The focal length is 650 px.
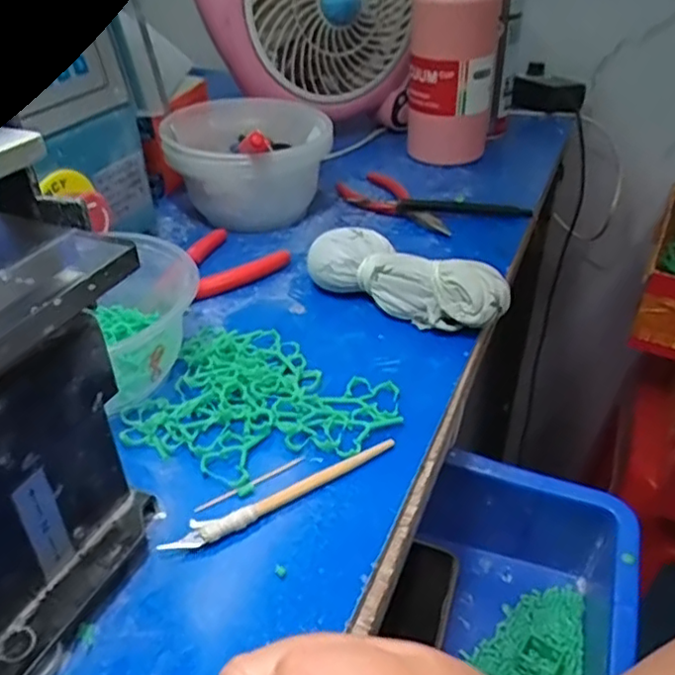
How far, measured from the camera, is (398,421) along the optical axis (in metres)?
0.343

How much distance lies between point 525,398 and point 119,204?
2.399 feet

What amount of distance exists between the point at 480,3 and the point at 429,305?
1.069 ft

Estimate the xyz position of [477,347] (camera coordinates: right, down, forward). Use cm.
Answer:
(8.8, 0.7, 40.7)

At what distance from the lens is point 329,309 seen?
1.436 feet

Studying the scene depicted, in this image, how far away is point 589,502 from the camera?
0.386 metres

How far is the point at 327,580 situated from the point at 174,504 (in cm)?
8.5

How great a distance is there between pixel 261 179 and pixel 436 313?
0.181 metres

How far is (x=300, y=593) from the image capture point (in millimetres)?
268

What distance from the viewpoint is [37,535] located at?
0.245 m

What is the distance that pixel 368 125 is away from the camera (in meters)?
0.709

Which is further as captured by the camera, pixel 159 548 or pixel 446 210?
pixel 446 210

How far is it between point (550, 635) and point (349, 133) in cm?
52.5

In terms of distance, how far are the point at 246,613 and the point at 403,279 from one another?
22.4 cm

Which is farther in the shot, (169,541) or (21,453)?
(169,541)

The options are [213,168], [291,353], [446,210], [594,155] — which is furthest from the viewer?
[594,155]

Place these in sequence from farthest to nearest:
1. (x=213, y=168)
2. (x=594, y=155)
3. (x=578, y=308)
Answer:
(x=578, y=308), (x=594, y=155), (x=213, y=168)

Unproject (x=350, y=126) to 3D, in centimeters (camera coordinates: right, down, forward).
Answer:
(1.5, -22.9, 70.3)

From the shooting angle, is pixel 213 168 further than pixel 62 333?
Yes

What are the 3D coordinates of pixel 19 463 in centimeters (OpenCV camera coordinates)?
(-10.9, 4.3, 22.2)

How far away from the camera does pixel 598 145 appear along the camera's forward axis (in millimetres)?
738

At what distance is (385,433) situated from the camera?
34.0 cm

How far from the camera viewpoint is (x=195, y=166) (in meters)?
0.493
